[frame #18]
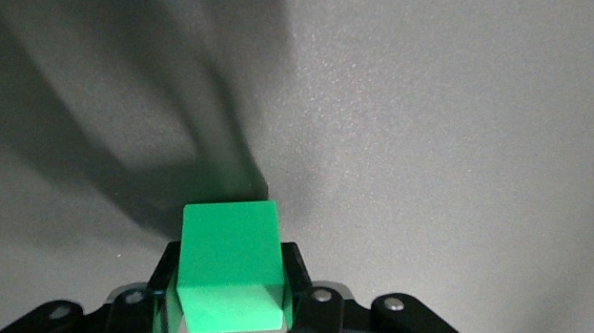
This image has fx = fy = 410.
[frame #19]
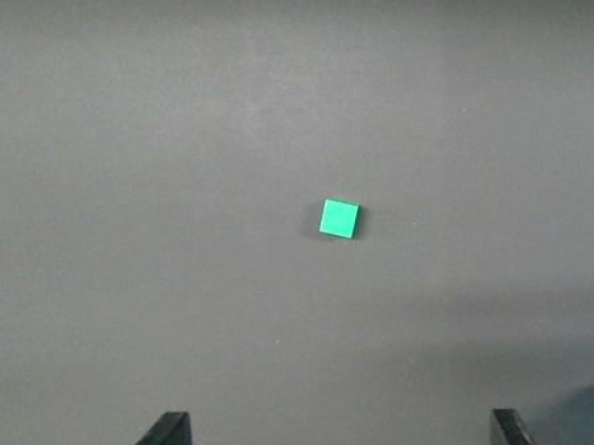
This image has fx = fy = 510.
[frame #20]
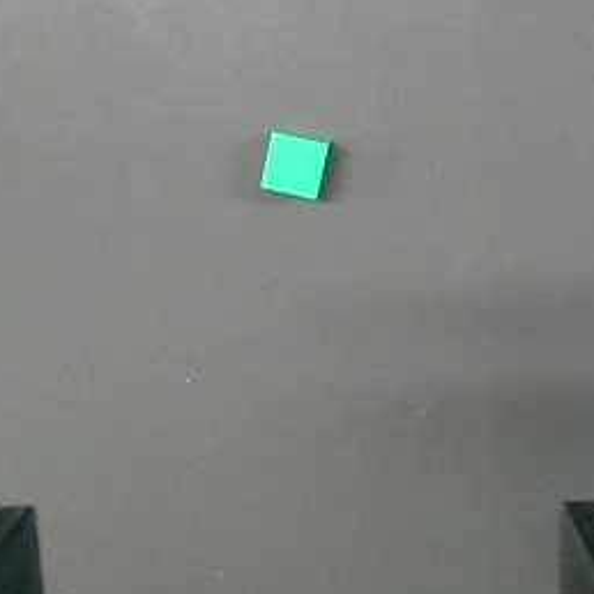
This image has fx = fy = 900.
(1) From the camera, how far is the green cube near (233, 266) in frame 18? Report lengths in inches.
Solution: Around 5.3in.
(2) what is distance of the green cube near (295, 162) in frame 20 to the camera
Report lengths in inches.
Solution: Around 21.4in.
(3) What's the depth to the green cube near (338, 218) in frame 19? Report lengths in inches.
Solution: Around 21.6in.
